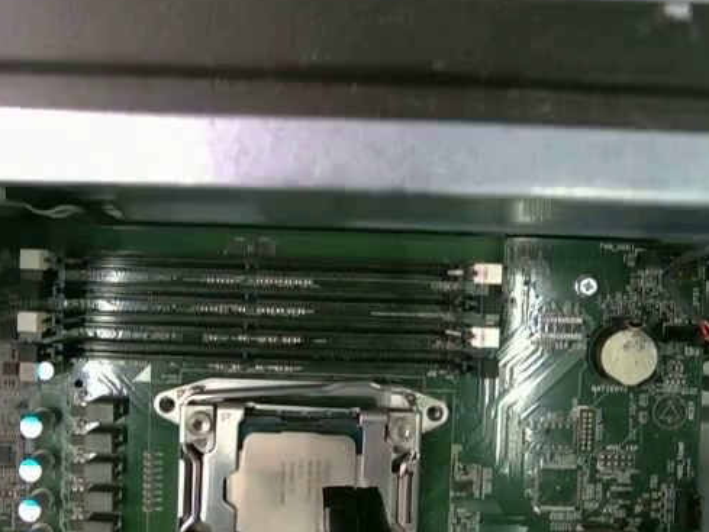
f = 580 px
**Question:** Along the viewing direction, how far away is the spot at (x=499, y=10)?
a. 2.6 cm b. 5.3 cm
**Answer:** b

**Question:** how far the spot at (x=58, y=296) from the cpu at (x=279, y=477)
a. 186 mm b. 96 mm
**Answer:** b

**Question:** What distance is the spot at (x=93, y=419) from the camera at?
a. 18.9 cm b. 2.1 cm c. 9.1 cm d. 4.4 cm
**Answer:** a

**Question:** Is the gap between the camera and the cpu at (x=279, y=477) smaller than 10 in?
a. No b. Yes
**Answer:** b

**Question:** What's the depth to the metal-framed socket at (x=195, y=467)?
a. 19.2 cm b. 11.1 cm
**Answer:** a

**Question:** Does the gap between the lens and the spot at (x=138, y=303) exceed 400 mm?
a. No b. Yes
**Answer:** a

